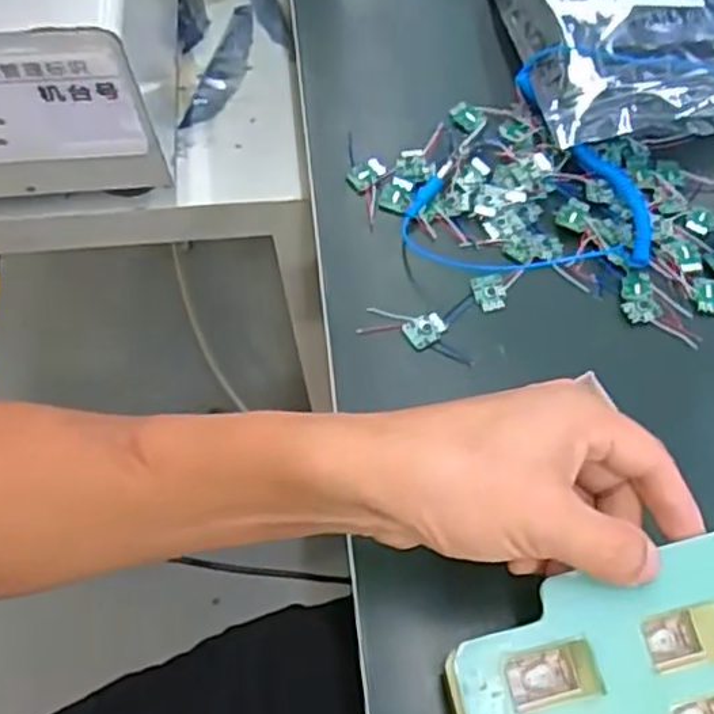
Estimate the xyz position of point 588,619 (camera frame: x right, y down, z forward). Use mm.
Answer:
(88, 100, 302)

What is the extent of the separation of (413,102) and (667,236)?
17.1 cm

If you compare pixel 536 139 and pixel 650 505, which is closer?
pixel 650 505

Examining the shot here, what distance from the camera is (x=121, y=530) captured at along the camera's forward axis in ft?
1.062

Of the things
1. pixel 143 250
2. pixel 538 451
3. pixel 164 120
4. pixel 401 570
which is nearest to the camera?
pixel 538 451

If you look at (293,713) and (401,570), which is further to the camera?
(293,713)

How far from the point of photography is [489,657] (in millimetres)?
300

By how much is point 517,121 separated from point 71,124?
0.261 m

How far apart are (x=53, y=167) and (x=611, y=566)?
416 mm

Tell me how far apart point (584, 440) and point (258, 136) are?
1.308 feet

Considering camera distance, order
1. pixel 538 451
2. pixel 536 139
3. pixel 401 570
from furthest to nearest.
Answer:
pixel 536 139
pixel 401 570
pixel 538 451

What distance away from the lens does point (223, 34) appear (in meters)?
0.652

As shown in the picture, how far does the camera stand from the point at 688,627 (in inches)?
13.29

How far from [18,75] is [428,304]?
0.252 m

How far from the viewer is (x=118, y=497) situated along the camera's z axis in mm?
313

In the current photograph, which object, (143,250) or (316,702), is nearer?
(316,702)

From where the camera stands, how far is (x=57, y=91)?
0.472 m

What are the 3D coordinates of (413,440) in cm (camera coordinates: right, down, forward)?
(2.0, 3.0, 28.9)

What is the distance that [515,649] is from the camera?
0.301 m

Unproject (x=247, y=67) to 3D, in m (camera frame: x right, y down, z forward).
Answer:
(-0.082, -0.221, 0.638)

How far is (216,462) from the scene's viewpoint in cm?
30.7

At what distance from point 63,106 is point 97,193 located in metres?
0.094

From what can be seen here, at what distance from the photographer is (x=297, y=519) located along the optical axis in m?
0.315
